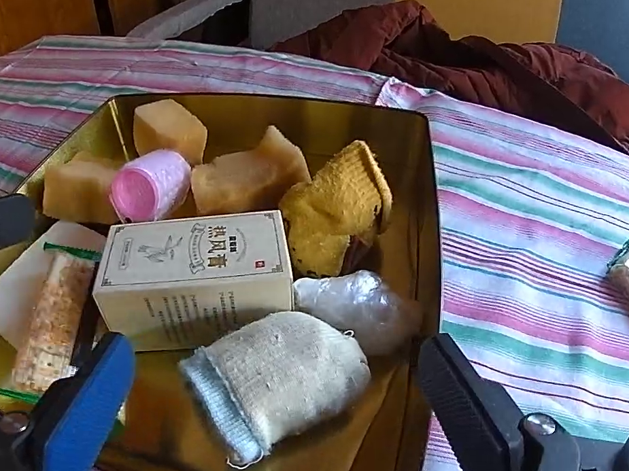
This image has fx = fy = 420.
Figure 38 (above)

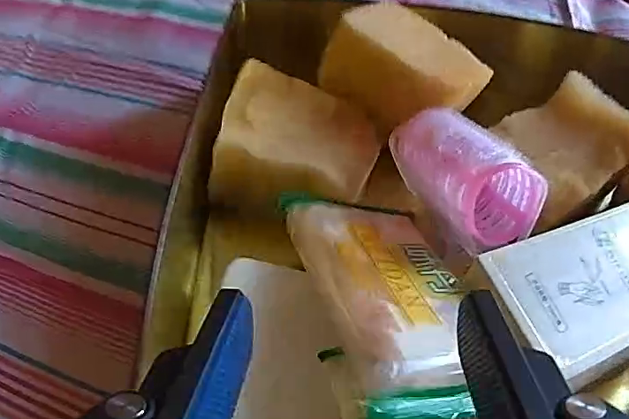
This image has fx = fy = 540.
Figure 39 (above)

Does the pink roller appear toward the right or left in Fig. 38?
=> left
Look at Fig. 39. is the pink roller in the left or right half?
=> right
